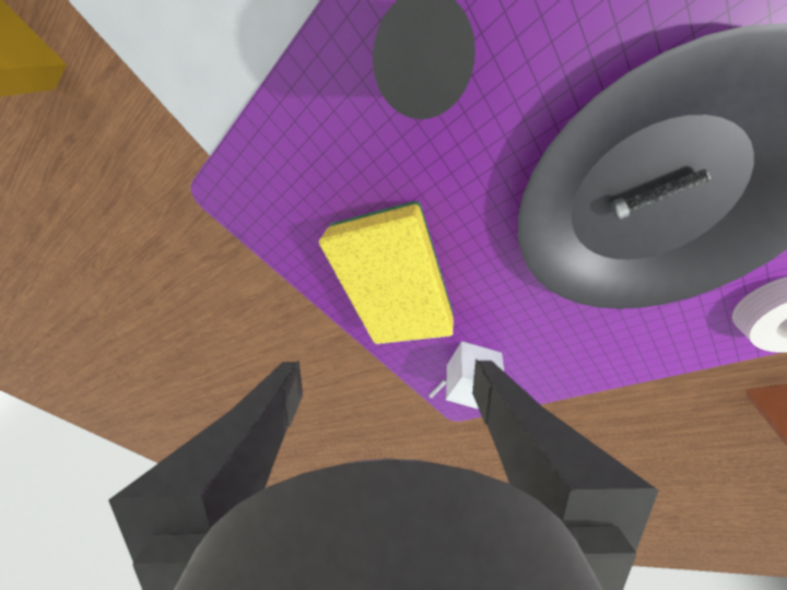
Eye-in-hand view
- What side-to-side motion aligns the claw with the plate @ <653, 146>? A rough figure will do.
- For the fingers to line up with the plate, the hand should shift 15 centimeters right.
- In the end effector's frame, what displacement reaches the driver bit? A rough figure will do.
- To land the fingertips on the driver bit, translate the gripper 6 centimeters right, 14 centimeters down and 19 centimeters forward.
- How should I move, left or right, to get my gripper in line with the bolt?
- To grasp the bolt, the jaws have to slide right.
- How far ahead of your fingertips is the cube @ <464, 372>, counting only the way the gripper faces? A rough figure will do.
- Ignoring sideways offset, the cube @ <464, 372> is ahead of the fingertips along the gripper's axis by 13 centimeters.
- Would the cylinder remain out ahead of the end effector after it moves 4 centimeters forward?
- no
